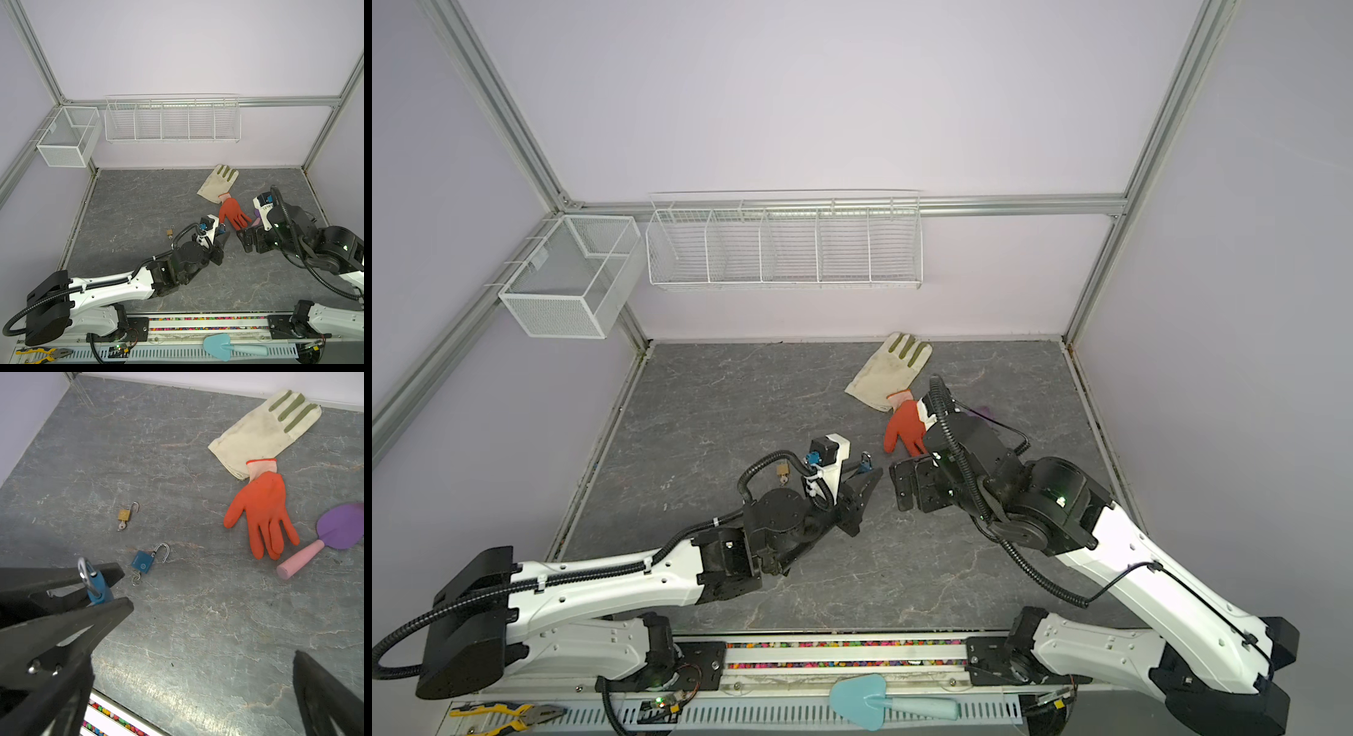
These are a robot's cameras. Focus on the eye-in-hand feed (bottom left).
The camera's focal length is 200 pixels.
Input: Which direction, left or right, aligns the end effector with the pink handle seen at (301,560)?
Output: Right for the pink handle seen at (301,560).
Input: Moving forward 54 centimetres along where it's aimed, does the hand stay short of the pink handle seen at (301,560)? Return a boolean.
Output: False
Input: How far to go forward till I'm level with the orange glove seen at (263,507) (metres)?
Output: 0.333 metres or so.
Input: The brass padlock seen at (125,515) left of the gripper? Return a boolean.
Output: True
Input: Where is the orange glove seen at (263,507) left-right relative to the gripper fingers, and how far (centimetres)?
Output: Something like 14.7 centimetres right.
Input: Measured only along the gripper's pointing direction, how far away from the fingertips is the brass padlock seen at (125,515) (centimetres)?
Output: 38.7 centimetres more.
